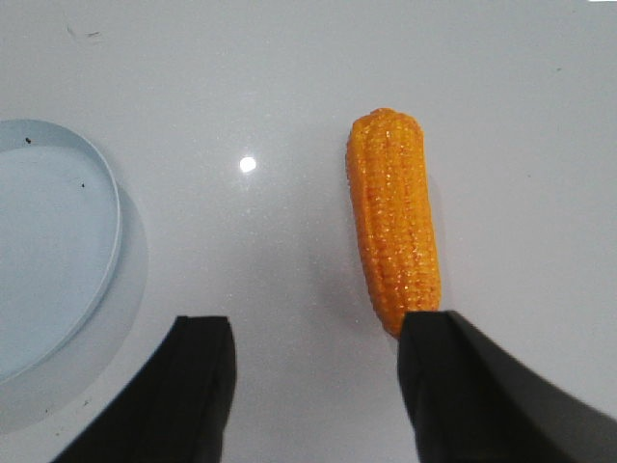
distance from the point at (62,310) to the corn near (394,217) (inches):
8.3
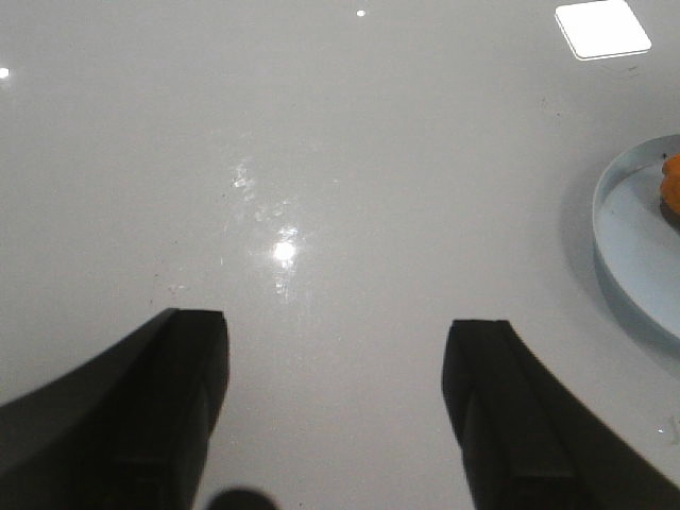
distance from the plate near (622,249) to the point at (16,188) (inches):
18.5
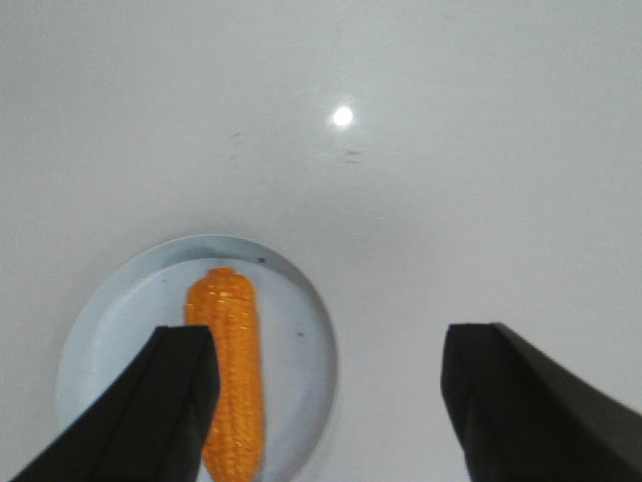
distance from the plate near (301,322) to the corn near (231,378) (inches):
2.5
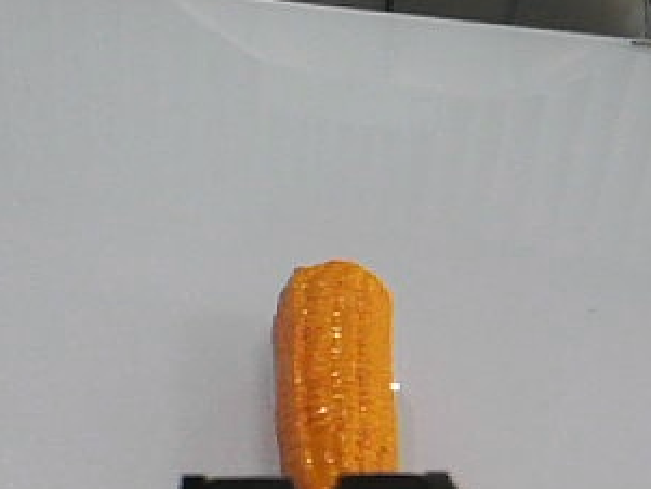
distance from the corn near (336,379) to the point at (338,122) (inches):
13.1
